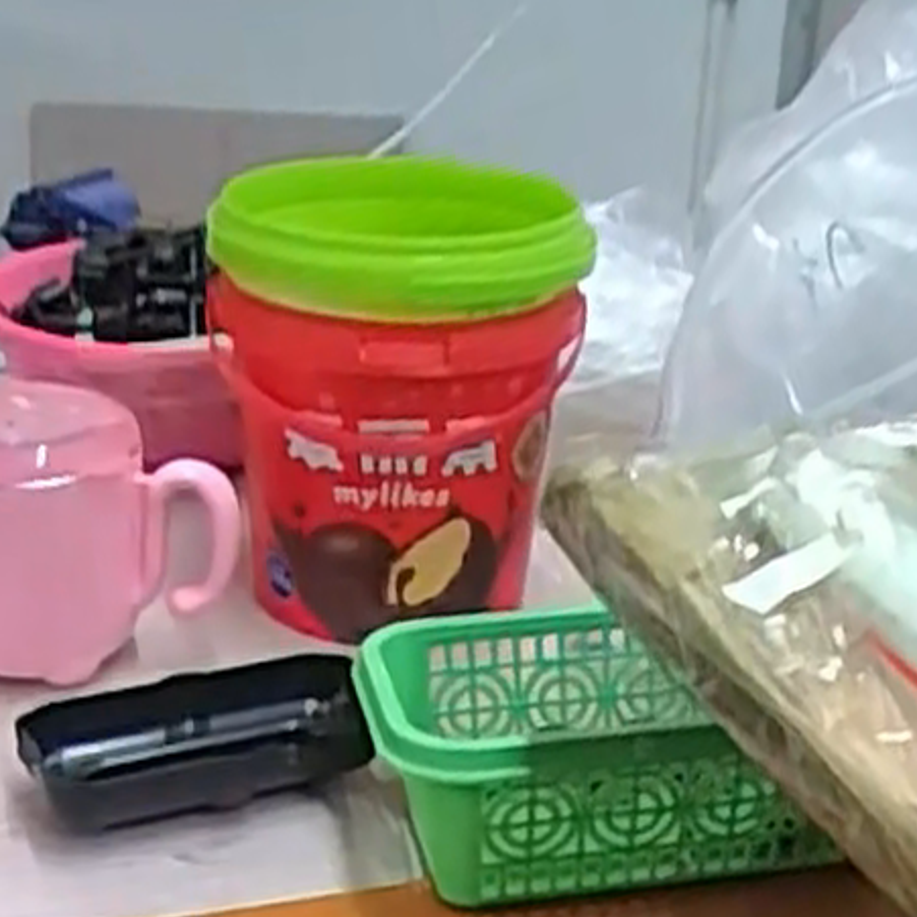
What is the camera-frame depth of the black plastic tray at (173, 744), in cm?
49.9
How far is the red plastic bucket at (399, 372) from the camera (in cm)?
59.5
